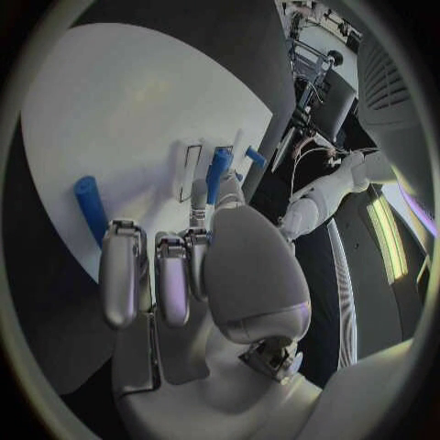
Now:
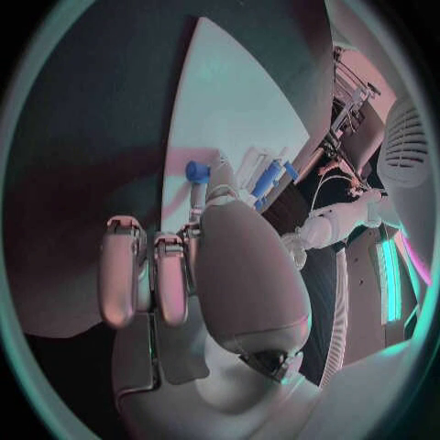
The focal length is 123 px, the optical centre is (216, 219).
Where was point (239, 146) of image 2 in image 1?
[151, 147]
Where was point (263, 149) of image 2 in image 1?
[199, 140]
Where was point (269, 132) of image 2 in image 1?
[201, 113]
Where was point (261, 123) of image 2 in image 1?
[178, 103]
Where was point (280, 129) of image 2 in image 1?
[219, 106]
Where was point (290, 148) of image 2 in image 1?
[246, 131]
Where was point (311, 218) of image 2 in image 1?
[293, 203]
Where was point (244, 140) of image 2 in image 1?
[156, 137]
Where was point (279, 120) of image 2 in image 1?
[211, 93]
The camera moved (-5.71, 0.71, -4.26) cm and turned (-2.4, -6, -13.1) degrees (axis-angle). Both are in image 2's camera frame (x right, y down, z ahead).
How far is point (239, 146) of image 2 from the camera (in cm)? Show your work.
Same point in image 1: (151, 147)
Lens distortion: too large to triangulate
Estimated depth: about 12.9 cm
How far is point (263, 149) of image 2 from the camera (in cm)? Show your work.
Same point in image 1: (199, 140)
Lens distortion: too large to triangulate
Estimated depth: about 16.7 cm
